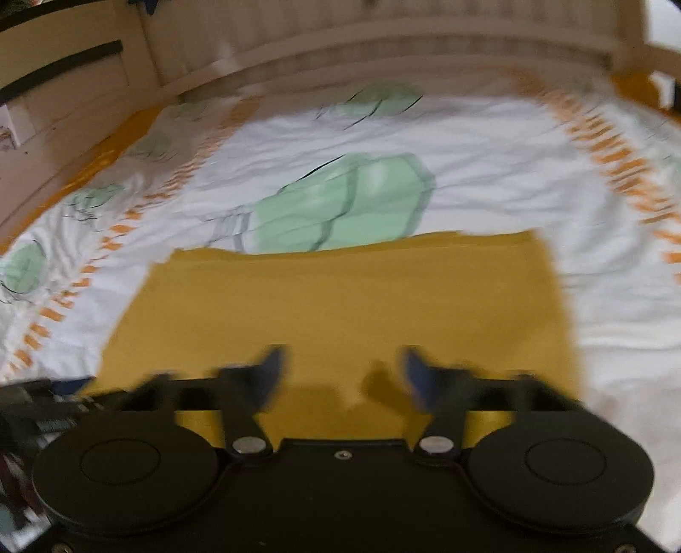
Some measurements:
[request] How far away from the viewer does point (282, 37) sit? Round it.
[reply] 35 in from the camera.
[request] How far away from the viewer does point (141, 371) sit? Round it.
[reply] 10 in from the camera.
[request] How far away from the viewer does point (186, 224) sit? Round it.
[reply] 18 in from the camera.
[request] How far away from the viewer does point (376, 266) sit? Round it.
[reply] 11 in from the camera.
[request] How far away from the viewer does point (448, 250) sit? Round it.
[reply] 11 in from the camera.
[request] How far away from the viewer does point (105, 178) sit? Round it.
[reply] 26 in from the camera.
